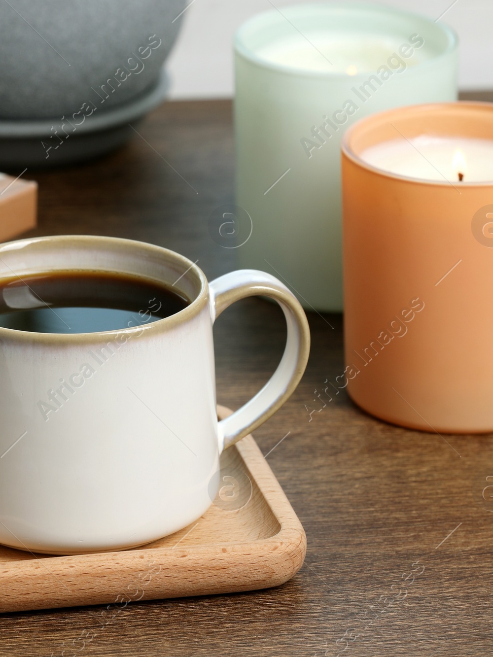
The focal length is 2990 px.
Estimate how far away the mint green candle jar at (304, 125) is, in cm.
119.3
